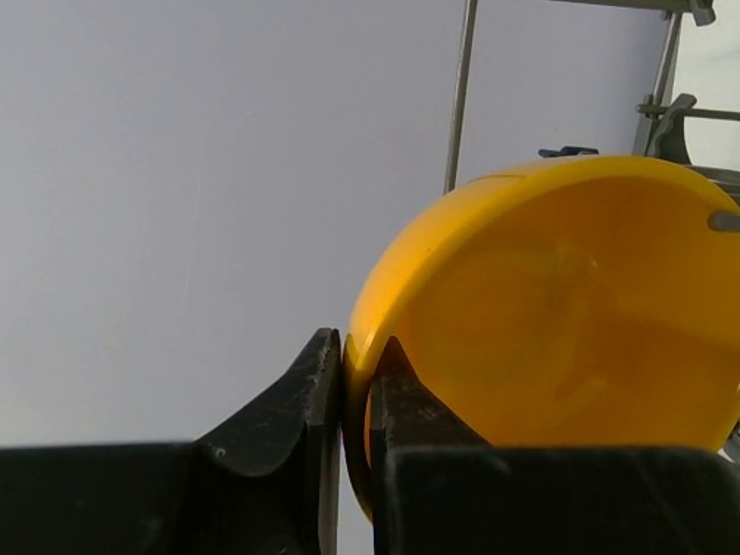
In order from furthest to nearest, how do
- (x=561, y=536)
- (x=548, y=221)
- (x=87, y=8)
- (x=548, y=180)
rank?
(x=87, y=8) > (x=548, y=221) > (x=548, y=180) > (x=561, y=536)

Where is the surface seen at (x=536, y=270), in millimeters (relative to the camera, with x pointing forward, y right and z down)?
(175, 51, -2)

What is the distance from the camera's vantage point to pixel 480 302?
17.3 centimetres

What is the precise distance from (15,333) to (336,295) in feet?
0.73

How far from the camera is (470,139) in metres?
0.38

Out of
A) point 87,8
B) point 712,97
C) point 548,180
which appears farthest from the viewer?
point 87,8

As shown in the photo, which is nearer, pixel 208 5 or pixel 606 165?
pixel 606 165

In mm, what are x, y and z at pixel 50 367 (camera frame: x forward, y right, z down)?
(406, -223, 63)

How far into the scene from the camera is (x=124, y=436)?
0.42 metres

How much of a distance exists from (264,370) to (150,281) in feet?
0.32

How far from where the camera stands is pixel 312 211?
389 millimetres

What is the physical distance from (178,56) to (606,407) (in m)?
0.33

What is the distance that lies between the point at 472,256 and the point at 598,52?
0.911 feet

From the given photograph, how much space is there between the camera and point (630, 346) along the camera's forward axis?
17.5 centimetres

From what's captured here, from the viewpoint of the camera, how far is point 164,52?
36.4cm

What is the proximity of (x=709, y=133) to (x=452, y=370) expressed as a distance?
0.776 feet

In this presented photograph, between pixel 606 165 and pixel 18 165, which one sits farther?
pixel 18 165

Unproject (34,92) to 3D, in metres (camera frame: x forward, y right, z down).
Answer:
(0.368, -0.212, -0.117)

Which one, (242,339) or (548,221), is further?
(242,339)

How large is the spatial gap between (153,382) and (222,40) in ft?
0.77

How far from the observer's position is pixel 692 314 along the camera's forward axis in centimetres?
16.2

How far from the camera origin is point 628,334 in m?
0.17

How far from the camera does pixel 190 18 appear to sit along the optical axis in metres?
0.36
